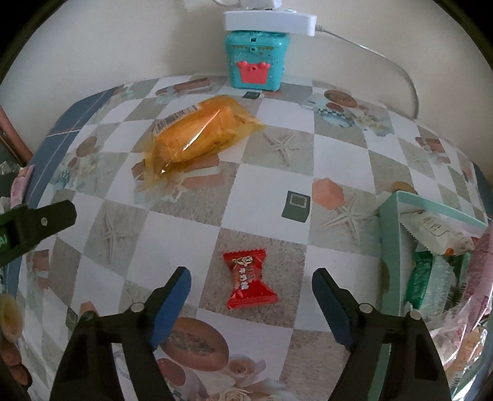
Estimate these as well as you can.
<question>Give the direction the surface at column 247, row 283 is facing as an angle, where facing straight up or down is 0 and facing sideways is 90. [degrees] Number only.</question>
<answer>4</answer>
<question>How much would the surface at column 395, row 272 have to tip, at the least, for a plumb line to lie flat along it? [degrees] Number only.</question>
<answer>9</answer>
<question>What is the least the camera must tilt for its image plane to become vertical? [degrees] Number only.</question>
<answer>61</answer>
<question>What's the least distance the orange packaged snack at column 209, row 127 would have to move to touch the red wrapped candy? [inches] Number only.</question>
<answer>3</answer>
